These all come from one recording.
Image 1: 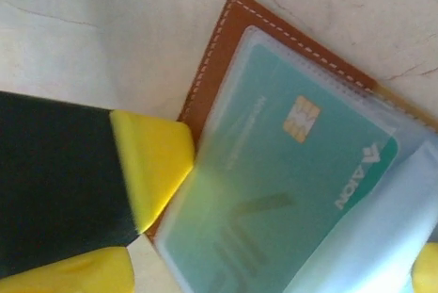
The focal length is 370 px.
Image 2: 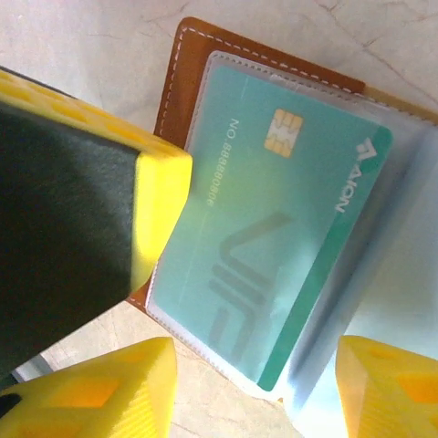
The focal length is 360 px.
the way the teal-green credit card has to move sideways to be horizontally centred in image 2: left.
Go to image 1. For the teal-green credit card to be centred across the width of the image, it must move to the left.
